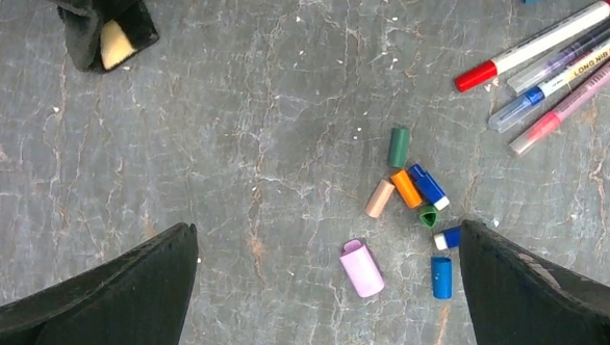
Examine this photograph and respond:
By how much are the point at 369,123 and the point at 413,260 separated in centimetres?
11.8

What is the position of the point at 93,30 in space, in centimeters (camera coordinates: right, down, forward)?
(-15.4, -10.4, 33.7)

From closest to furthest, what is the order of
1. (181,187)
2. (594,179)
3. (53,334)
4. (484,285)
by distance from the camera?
(53,334) → (484,285) → (594,179) → (181,187)

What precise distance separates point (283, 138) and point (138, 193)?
5.59 inches

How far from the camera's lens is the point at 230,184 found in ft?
1.28

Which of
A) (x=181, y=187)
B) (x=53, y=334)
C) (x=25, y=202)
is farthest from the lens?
(x=25, y=202)

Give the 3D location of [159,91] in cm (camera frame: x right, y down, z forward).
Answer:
(-12.4, -6.9, 39.2)

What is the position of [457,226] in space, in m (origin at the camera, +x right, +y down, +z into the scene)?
(0.123, 0.043, 0.355)

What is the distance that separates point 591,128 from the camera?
32.5cm

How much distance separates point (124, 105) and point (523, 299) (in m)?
0.38

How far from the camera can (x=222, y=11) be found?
37.3 centimetres

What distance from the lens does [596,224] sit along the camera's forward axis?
0.33 metres

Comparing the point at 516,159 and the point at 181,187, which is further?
the point at 181,187

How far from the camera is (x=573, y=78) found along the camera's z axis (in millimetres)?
316

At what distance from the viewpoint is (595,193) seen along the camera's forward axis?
330mm

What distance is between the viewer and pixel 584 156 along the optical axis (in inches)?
12.94

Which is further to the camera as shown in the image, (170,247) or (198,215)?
(198,215)

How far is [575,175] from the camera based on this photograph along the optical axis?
33.2 centimetres

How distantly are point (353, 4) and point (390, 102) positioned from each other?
82 mm

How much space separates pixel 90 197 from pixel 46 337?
1.243 ft

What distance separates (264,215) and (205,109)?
103mm

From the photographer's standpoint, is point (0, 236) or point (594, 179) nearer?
point (594, 179)

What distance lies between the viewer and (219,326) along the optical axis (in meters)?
0.41
